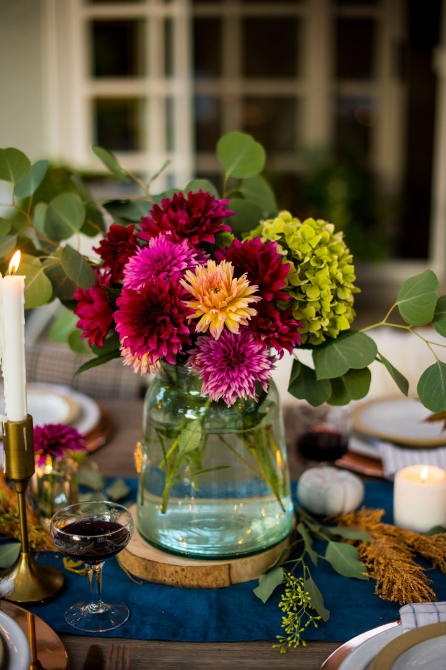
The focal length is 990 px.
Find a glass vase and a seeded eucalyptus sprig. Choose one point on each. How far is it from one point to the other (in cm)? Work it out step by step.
Glass vase: at (211, 470), depth ~ 117.6 cm
Seeded eucalyptus sprig: at (304, 584), depth ~ 115.1 cm
Difference in the image plane ~ 16.7 cm
Depth difference = 117.6 - 115.1 = 2.5 cm
Total distance = sqrt(difference in the image plane**2 + depth difference**2) = sqrt(16.7**2 + 2.5**2) = 16.9 cm
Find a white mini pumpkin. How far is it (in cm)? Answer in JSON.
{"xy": [329, 491], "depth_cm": 133.6}
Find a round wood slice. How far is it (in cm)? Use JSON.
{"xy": [193, 567], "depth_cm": 118.6}
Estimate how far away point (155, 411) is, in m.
1.211
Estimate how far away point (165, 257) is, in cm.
109.1
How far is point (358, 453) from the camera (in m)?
1.567
